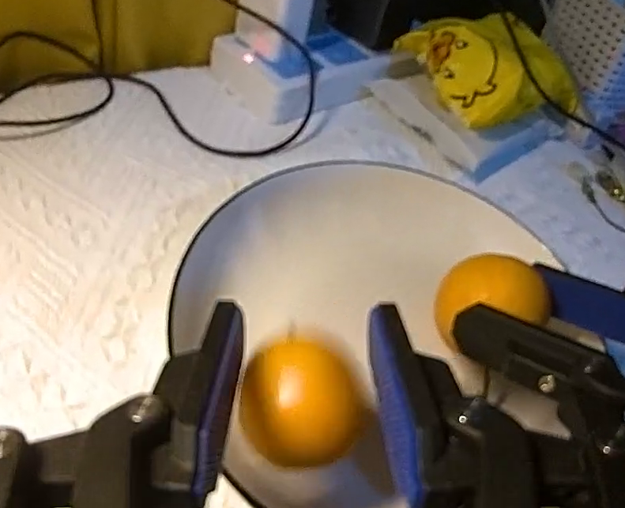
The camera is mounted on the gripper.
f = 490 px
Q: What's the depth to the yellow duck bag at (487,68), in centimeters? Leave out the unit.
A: 26.9
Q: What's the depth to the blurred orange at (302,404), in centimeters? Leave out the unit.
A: 10.4
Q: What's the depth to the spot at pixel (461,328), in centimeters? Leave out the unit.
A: 15.0
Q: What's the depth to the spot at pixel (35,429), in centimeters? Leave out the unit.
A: 14.0
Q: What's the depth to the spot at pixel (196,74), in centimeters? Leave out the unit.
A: 29.5
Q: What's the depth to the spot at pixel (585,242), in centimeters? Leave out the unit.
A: 27.1
